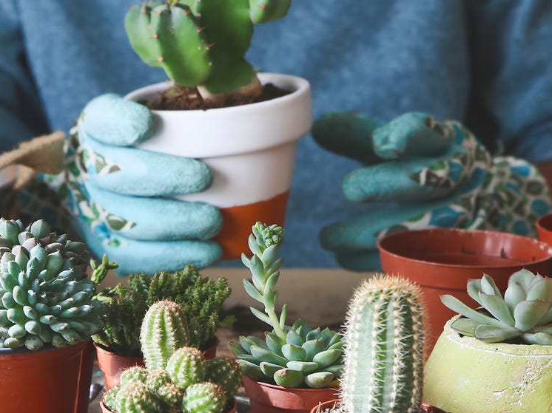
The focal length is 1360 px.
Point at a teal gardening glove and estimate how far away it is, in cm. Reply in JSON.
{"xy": [129, 193], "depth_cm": 79.4}
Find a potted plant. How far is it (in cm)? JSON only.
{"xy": [222, 72], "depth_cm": 76.3}
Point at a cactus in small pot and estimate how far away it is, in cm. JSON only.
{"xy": [209, 1], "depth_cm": 75.9}
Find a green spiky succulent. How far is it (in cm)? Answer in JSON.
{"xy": [0, 290], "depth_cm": 57.6}
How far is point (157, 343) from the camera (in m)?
0.594
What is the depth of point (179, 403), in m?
0.571
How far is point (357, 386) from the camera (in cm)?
55.6
